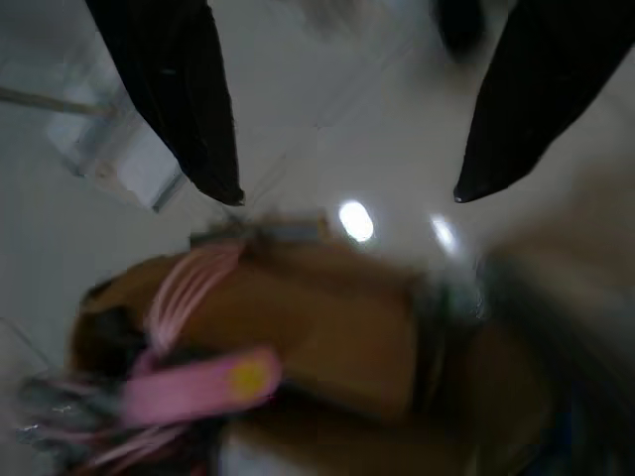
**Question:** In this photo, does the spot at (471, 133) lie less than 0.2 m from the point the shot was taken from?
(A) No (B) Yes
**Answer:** B

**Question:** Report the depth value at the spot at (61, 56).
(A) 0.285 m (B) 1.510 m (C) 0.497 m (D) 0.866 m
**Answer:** D

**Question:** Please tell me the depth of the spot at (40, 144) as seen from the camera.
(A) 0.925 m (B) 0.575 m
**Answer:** A

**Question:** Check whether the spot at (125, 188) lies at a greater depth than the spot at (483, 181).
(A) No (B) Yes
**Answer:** B

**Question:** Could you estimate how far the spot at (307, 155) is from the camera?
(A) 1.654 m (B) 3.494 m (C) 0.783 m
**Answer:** C

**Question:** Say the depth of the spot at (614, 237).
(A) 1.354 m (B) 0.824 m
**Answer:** B

